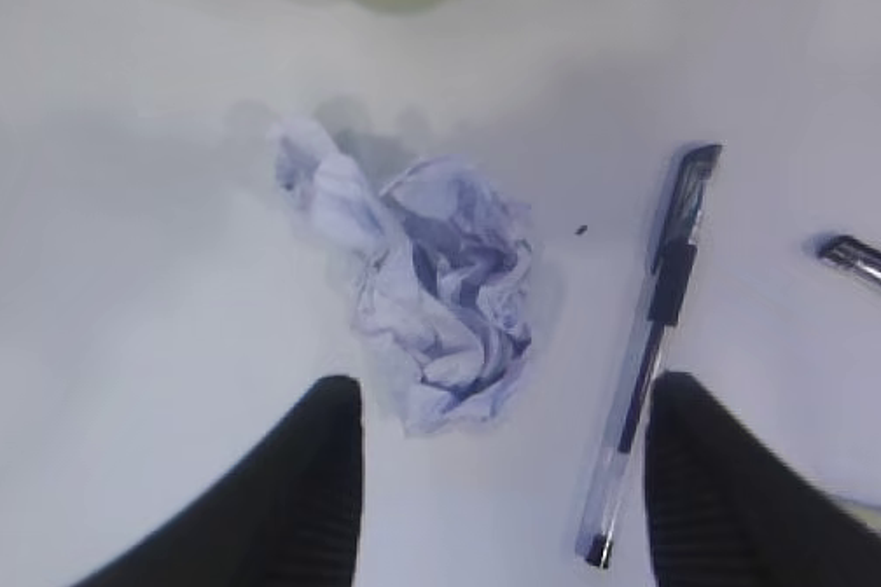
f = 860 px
[INFO] lateral gap from the gripper to the paper at pixel (439, 292) (millimetres): 18 to the left
[INFO] gripper approach offset of the paper at pixel (439, 292) (millimetres): 118
